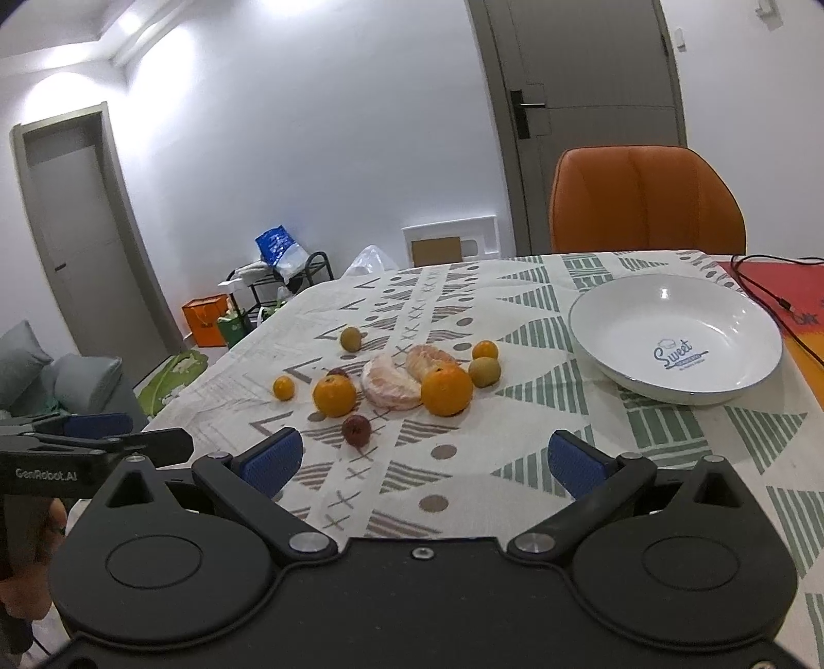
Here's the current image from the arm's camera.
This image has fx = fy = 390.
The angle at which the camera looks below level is 28 degrees.
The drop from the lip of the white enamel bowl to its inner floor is 3.3 centimeters.
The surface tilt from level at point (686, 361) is 1 degree.
